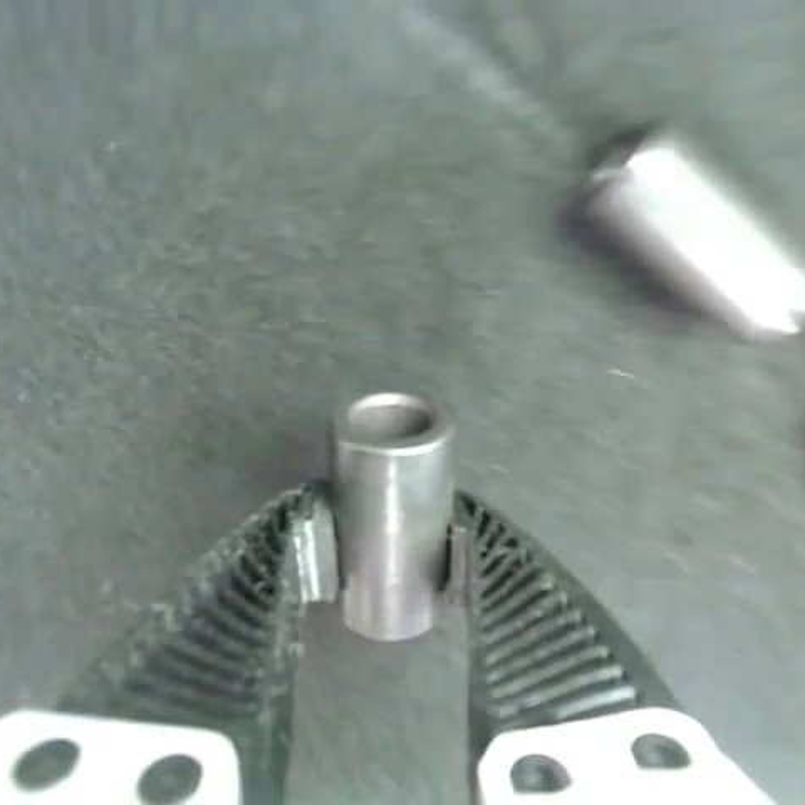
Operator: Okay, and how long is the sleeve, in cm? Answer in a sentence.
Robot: My estimate is 4.1 centimetres.
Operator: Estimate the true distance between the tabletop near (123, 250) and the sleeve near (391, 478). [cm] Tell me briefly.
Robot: approx 7.2 centimetres
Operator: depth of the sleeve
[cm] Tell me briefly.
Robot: Approximately 11.5 centimetres.
